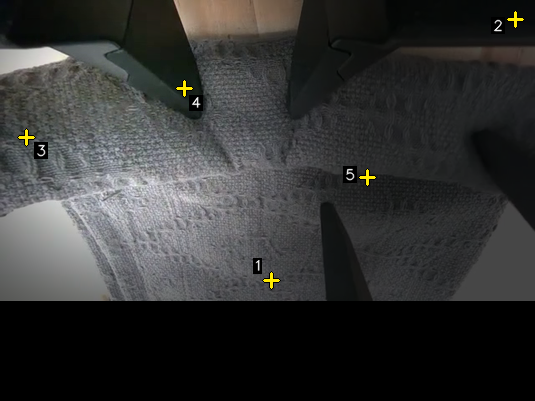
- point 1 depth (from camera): 0.170 metres
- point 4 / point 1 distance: 0.135 metres
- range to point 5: 0.124 metres
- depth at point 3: 0.093 metres
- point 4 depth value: 0.088 metres
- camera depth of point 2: 0.035 metres
